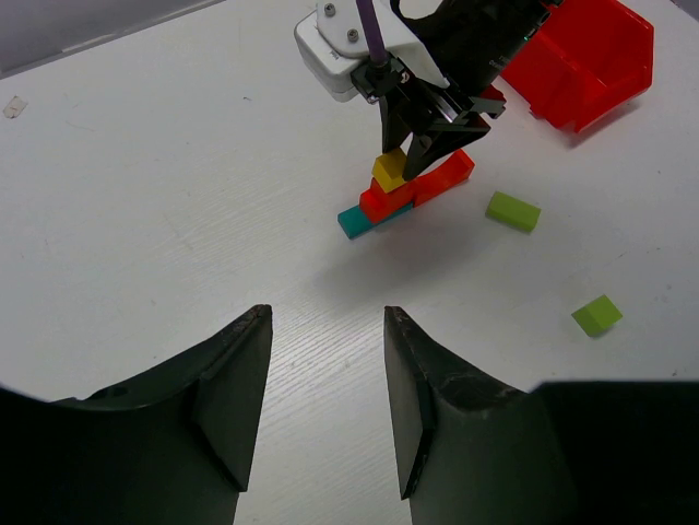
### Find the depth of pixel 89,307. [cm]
40.1

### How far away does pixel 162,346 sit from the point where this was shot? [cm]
38.9

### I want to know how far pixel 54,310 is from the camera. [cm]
40.0

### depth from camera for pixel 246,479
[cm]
11.5

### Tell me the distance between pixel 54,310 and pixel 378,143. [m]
0.369

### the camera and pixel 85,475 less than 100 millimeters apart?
yes

